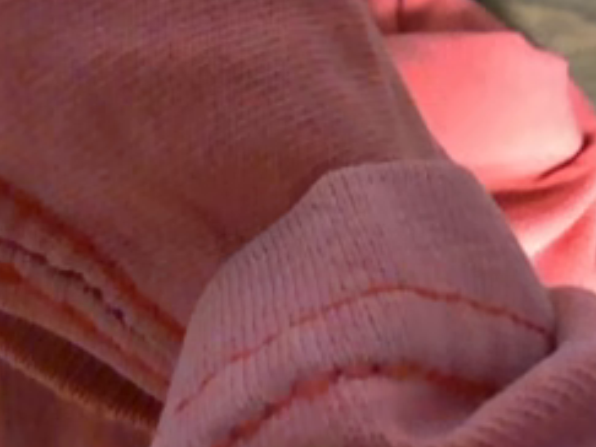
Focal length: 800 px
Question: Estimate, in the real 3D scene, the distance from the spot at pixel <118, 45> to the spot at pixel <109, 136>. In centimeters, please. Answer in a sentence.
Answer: My estimate is 1.3 centimeters.

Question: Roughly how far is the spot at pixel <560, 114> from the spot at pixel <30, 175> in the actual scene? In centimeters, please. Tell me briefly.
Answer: Looks like 12.6 centimeters.

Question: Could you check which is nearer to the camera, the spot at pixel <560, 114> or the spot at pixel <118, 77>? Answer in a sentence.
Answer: The spot at pixel <118, 77> is in front.

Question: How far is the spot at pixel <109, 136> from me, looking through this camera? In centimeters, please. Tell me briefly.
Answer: Approximately 12.1 centimeters.

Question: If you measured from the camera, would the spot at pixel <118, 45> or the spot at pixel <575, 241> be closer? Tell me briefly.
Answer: Going with the spot at pixel <118, 45>.

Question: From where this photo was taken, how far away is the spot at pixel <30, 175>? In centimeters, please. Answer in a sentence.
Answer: The spot at pixel <30, 175> sits about 12.4 centimeters away.

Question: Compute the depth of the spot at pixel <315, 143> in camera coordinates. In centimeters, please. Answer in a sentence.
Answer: I'd estimate 11.4 centimeters.

